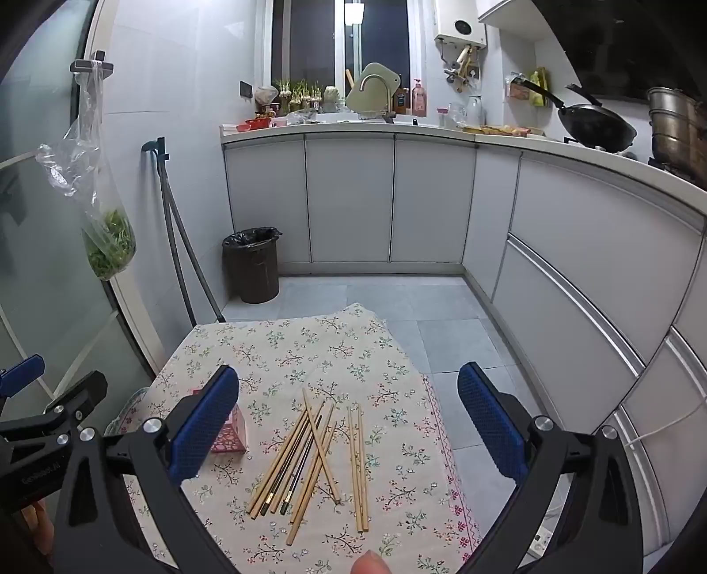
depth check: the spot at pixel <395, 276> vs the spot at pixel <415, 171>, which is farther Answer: the spot at pixel <395, 276>
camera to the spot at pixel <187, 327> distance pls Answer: 88.8cm
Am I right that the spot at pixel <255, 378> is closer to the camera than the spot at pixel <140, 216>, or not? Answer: yes
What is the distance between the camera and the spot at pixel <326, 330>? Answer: 64.7cm
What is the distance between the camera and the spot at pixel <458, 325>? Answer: 109.6cm
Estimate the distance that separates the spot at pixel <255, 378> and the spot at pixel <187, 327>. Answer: 54.9cm
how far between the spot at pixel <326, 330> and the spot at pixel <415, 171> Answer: 90.2cm
